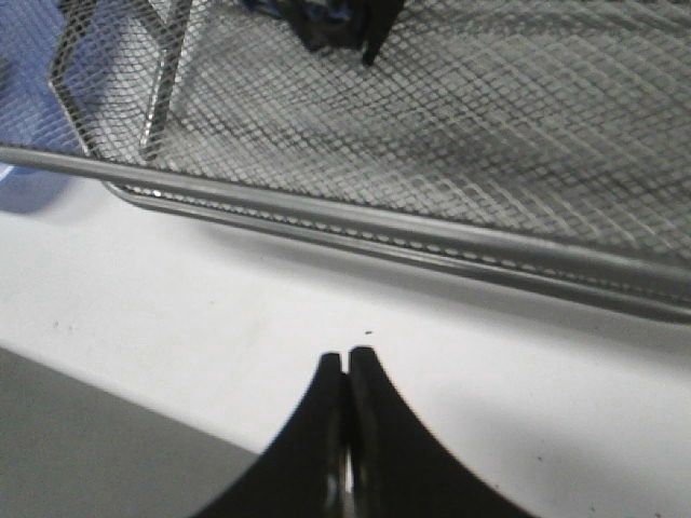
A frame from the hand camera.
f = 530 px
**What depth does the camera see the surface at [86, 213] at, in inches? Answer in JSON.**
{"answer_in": 11.7}

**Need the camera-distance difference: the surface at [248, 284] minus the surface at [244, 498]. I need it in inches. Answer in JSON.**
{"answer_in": 7.3}

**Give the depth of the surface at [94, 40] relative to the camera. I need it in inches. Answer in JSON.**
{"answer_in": 8.7}

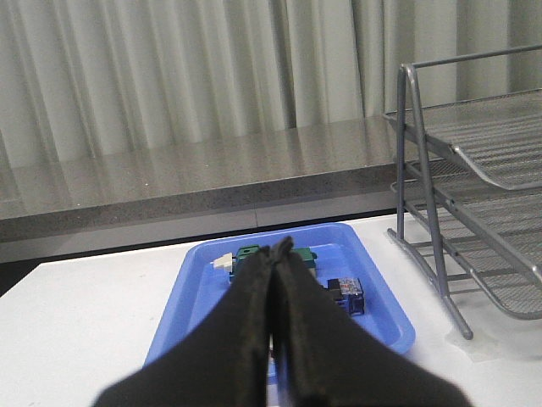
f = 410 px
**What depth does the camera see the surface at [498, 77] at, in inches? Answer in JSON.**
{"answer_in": 50.6}

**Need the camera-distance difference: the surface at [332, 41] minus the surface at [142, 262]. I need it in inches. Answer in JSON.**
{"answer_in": 20.0}

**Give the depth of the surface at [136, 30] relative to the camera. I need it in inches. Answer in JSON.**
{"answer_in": 49.3}

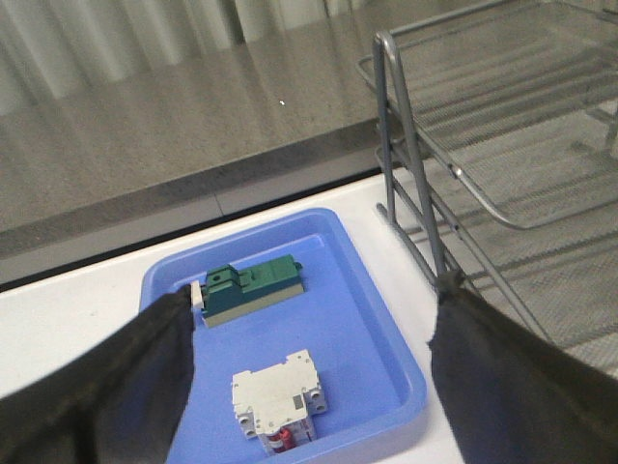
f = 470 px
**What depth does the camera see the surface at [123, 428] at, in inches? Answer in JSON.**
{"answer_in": 3.0}

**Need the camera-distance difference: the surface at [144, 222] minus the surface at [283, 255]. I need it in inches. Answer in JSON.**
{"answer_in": 5.2}

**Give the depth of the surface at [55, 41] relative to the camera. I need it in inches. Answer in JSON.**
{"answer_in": 43.7}

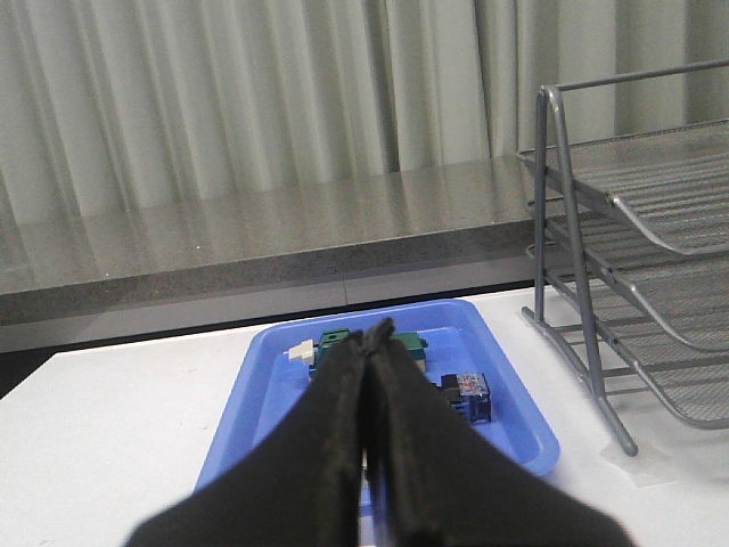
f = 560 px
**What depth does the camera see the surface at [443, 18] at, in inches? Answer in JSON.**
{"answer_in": 47.5}

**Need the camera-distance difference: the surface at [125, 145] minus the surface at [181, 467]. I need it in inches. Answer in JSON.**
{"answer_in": 32.1}

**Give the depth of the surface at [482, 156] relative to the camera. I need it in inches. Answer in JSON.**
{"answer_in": 51.2}

